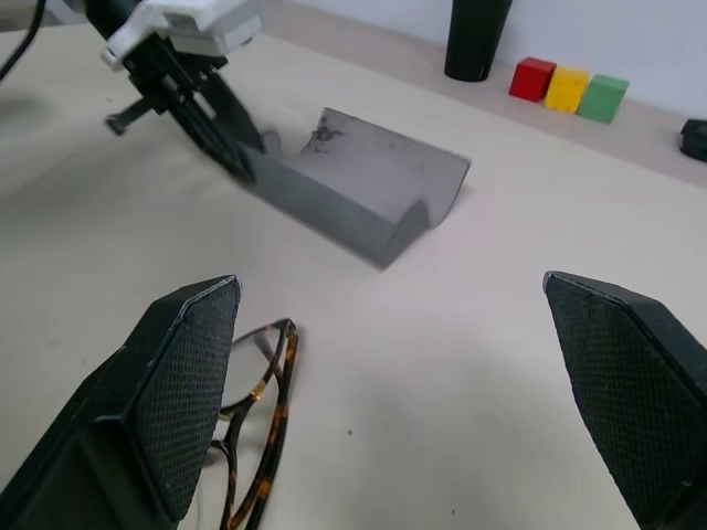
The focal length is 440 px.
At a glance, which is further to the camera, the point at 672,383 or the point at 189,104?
the point at 189,104

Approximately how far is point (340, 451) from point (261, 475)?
35 mm

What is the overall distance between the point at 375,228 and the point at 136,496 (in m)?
0.237

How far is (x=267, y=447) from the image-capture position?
0.618ft

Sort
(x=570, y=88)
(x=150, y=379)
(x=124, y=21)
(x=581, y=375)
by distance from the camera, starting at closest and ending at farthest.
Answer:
(x=150, y=379) < (x=581, y=375) < (x=124, y=21) < (x=570, y=88)

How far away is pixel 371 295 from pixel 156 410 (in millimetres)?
205

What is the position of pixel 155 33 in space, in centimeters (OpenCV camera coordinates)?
(-11.5, -14.0, 26.2)

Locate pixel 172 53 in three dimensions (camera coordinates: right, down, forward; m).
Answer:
(-0.112, -0.138, 0.281)

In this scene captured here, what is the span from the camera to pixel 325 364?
224 mm

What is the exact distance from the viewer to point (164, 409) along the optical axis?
64 mm

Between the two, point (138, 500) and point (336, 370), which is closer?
point (138, 500)

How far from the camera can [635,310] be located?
0.238 feet

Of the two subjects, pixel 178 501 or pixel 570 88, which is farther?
pixel 570 88

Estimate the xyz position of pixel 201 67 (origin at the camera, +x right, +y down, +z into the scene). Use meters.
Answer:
(-0.101, -0.138, 0.302)

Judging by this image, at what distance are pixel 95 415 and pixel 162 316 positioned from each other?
2.0cm

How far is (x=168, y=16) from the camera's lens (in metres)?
0.233

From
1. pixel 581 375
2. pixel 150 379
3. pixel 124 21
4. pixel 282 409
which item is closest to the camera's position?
pixel 150 379

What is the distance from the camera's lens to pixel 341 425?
199 millimetres

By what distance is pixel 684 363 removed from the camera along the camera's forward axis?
2.43 inches

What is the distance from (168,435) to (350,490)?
0.134 meters

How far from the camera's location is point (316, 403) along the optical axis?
207mm

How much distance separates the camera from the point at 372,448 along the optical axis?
0.191 meters

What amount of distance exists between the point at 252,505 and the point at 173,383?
0.130 m
